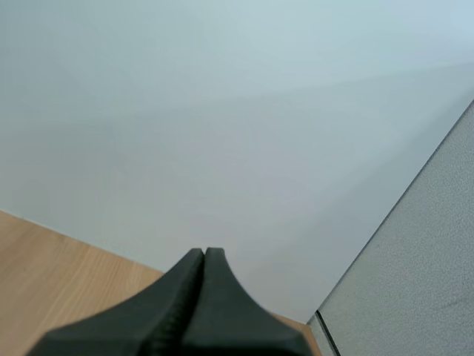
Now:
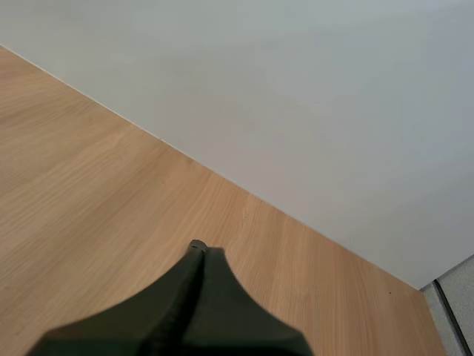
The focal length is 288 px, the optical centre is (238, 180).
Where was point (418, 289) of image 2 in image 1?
[305, 323]
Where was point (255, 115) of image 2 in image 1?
[130, 184]
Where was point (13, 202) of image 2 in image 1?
out of view
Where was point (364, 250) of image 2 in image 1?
[253, 297]
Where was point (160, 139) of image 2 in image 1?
[23, 218]
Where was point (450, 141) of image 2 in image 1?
[300, 191]
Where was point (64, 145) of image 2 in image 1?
out of view
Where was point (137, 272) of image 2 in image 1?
out of view
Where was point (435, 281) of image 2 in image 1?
[317, 312]
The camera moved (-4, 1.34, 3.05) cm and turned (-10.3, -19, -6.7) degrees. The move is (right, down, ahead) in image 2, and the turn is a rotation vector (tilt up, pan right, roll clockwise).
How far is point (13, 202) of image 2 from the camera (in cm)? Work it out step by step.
Match in image 1: out of view, so can't triangulate
Depth by eye ≈ 32.9 cm
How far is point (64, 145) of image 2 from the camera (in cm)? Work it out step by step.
Match in image 1: out of view, so can't triangulate
Depth by eye ≈ 42.8 cm
